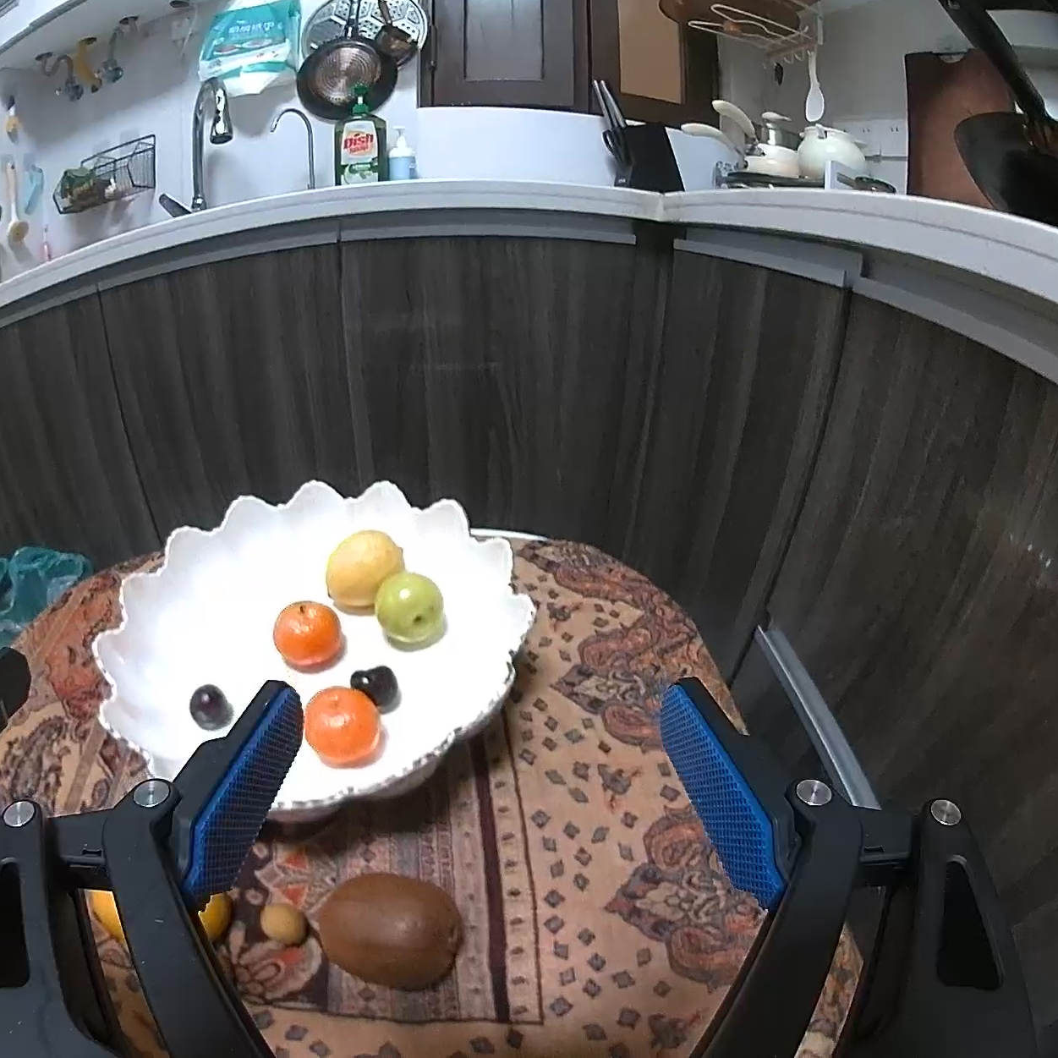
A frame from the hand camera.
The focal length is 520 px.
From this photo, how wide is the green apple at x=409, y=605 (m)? Something like 0.046 m.
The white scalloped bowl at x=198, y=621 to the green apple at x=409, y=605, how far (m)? My estimate is 0.167 m.
